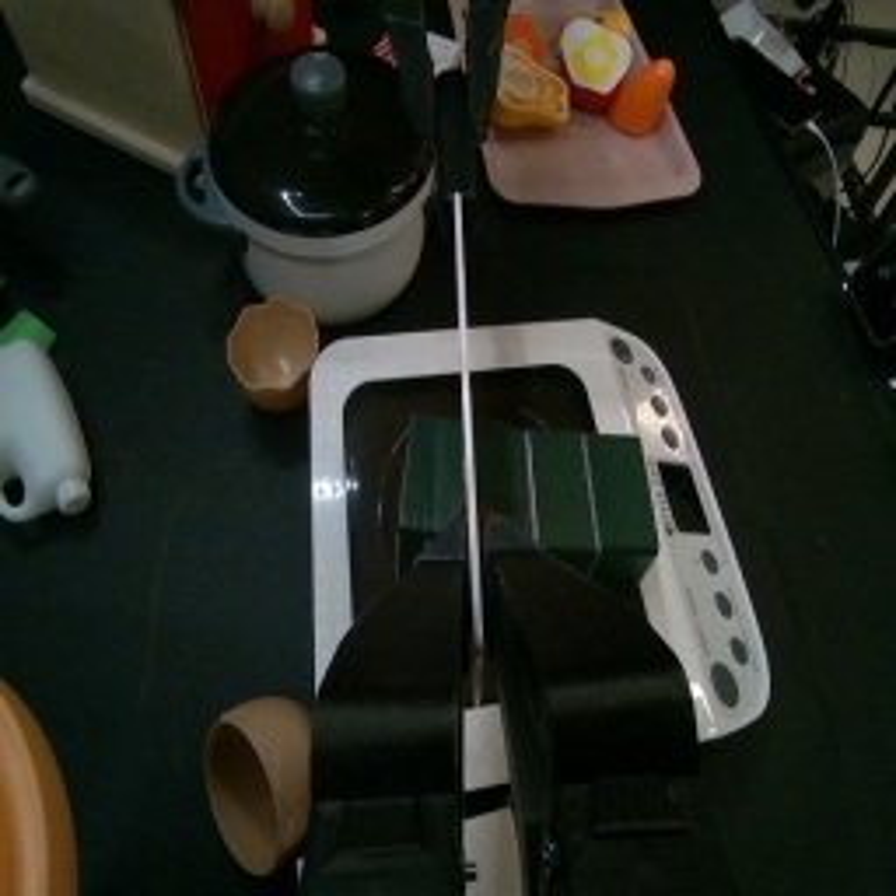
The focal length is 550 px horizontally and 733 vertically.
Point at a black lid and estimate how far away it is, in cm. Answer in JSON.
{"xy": [309, 141], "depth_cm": 25.2}
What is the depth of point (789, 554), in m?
0.258
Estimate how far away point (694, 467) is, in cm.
25.7
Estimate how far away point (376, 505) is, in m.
0.239
